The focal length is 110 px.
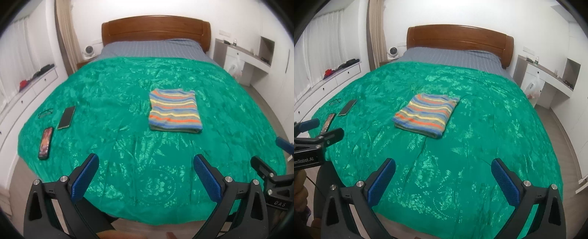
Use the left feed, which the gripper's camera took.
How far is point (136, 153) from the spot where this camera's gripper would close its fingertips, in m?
0.193

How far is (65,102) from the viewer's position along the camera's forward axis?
1.744 ft

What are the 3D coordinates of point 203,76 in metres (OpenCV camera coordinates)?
(0.403, -0.313, 0.668)

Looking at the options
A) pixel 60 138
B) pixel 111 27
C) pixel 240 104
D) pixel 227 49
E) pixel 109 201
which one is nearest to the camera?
pixel 109 201

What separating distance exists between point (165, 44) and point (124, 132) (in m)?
1.479

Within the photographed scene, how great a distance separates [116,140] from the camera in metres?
0.348

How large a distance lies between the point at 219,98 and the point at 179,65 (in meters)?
0.491

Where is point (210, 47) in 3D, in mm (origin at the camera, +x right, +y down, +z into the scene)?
(1159, -1320, 1450)

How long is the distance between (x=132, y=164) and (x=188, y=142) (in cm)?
18.2

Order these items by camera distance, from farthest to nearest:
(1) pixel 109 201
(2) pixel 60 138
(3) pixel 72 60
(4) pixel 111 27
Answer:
1. (3) pixel 72 60
2. (4) pixel 111 27
3. (2) pixel 60 138
4. (1) pixel 109 201

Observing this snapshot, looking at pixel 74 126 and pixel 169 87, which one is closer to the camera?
pixel 74 126

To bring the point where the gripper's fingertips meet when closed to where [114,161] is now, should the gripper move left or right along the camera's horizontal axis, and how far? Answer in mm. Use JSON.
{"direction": "left", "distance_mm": 86}

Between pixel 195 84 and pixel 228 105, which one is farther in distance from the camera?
pixel 195 84

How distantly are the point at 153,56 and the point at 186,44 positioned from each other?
0.642 meters

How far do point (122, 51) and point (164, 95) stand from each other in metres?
1.124

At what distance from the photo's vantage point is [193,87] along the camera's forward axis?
1.835ft

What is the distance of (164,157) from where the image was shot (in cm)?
30.4

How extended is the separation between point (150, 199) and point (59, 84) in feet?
7.471

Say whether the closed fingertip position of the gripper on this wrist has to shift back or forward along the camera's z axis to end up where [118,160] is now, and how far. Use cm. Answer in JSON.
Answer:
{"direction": "forward", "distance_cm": 17.2}

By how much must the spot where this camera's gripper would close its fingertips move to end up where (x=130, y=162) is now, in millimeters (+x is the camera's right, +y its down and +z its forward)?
(-39, 76, 167)

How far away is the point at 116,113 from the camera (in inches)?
17.22

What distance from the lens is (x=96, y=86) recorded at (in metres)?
0.612

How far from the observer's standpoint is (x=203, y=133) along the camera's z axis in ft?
1.145

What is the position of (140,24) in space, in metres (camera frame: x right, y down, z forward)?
(-0.079, -1.524, 1.282)

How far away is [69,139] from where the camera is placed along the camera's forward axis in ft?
1.169

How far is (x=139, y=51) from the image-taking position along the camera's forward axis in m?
1.209

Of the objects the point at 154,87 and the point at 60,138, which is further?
the point at 154,87
